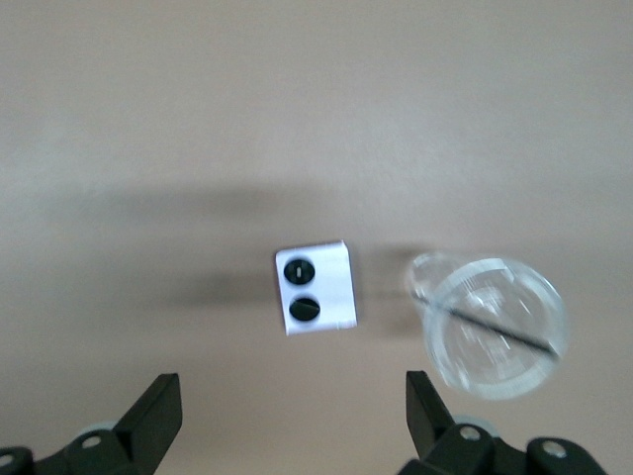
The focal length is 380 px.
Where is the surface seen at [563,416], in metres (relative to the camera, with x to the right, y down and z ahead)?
(0.275, 0.199, 0.426)

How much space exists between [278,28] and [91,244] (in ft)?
0.949

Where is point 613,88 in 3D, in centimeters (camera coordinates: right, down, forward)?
(29.3, -15.0, 37.7)

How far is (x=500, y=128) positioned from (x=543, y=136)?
0.146 ft

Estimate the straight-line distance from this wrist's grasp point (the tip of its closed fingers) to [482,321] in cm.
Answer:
16.1

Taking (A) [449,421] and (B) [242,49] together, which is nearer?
(A) [449,421]

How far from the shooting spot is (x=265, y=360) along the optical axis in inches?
16.28

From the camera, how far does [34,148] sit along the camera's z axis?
14.99 inches

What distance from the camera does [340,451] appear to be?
430mm

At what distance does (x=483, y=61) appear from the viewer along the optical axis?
0.373 meters

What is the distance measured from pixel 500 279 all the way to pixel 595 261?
0.223 meters

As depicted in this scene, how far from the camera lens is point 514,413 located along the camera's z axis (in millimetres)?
425

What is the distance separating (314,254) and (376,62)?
19.8 centimetres

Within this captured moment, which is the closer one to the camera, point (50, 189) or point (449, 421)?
point (449, 421)

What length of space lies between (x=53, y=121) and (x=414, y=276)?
39.8cm

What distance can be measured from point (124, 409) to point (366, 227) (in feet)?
1.094

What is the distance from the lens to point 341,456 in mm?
431

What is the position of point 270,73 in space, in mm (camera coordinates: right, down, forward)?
(-48, -162, 374)

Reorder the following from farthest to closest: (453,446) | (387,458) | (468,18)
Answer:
(387,458) > (468,18) > (453,446)

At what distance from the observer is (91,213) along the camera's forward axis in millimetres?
390

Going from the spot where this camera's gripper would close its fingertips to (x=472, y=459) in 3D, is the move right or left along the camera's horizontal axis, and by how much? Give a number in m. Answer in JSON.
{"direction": "right", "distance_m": 0.049}

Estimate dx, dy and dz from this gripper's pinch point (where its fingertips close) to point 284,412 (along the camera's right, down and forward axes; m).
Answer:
(-0.028, 0.132, 0.259)

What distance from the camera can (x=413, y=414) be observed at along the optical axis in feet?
0.445

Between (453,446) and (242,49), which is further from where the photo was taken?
(242,49)

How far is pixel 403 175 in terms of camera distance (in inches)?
15.29

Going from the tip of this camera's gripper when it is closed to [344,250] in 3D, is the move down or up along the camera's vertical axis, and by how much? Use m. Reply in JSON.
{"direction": "up", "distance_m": 0.048}

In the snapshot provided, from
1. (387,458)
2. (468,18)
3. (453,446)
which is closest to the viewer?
(453,446)
